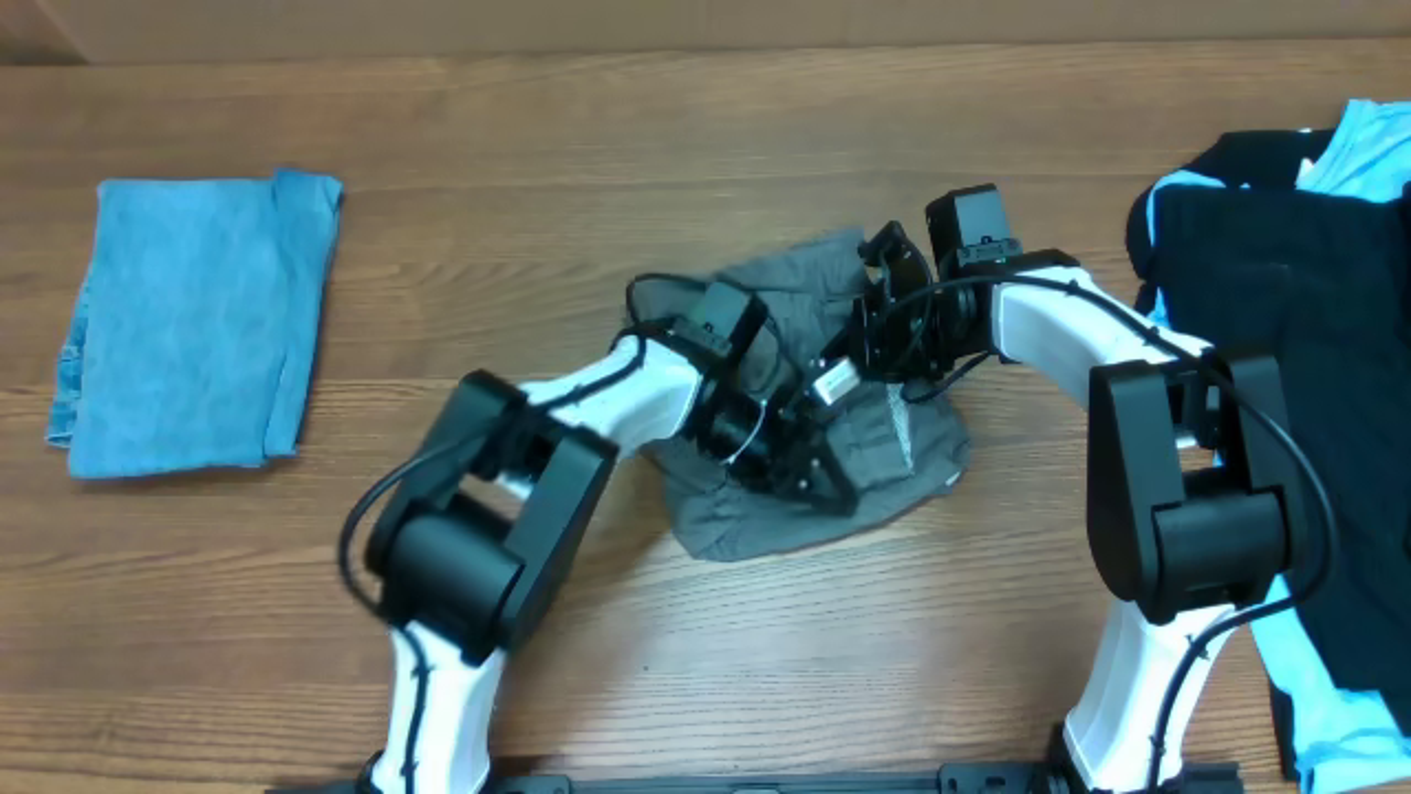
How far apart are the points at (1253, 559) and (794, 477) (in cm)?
37.7
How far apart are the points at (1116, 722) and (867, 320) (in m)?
0.369
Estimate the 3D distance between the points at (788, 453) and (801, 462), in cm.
3.7
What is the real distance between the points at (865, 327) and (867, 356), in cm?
2.5
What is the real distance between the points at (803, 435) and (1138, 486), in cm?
32.6
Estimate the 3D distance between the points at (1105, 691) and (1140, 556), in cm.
16.4
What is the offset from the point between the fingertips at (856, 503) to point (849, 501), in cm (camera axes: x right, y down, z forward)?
-0.7, -0.3, -0.7
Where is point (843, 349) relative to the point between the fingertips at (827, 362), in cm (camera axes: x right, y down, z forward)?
1.2, -1.2, -1.9
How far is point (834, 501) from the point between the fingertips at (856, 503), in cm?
2.6
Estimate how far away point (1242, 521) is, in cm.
51.2
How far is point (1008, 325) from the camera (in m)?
0.686
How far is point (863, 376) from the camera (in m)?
0.858
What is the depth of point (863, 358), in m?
0.849
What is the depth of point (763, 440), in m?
0.817
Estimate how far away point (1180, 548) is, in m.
0.510
